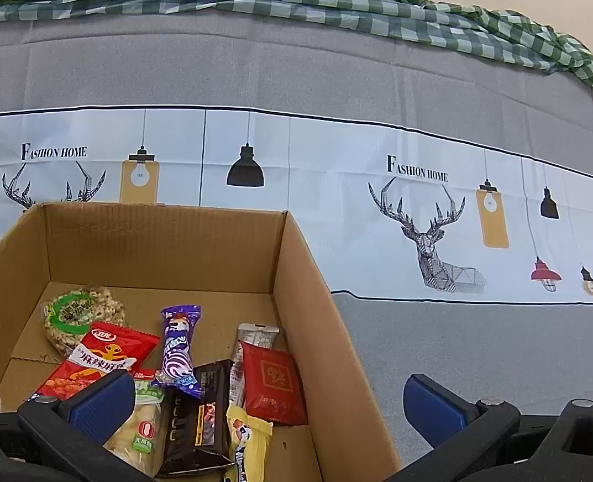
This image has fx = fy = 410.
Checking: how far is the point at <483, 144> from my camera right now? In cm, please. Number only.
72.2
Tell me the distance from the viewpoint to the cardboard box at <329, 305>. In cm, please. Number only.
28.9
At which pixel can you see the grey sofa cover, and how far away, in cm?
<494, 349>, 47.8 cm
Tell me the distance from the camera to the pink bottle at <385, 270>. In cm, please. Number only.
not found
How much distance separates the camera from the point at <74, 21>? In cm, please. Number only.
53.9
